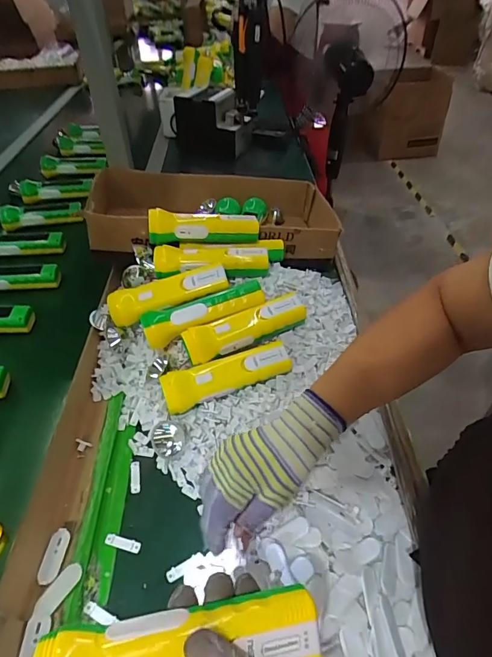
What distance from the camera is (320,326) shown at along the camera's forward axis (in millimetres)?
578

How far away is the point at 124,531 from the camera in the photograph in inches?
17.17

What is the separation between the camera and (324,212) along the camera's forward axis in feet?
2.803

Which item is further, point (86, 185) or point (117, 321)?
point (86, 185)

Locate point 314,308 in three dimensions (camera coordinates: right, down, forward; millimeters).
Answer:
(97, -29, 589)

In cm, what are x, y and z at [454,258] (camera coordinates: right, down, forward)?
(111.5, -37.5, 221.9)

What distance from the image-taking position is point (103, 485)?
1.548 ft

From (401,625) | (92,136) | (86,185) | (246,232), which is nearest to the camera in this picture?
(401,625)

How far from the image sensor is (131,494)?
1.533 ft

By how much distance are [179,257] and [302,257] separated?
233 millimetres

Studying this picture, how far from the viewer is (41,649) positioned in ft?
0.767

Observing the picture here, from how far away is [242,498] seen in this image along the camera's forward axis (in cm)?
35.7

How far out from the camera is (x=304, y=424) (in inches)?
15.11

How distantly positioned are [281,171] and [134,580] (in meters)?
1.197

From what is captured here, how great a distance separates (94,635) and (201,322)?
14.05 inches

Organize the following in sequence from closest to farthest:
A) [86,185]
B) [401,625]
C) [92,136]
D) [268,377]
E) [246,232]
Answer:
[401,625] < [268,377] < [246,232] < [86,185] < [92,136]

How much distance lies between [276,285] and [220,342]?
0.443ft

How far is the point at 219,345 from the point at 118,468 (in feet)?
0.617

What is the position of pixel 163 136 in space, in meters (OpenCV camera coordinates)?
(-0.273, -0.637, 1.378)

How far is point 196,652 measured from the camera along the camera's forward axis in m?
0.227

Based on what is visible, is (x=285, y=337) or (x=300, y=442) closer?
(x=300, y=442)

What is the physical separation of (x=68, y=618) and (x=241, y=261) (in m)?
0.449

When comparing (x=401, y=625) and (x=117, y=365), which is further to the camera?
(x=117, y=365)
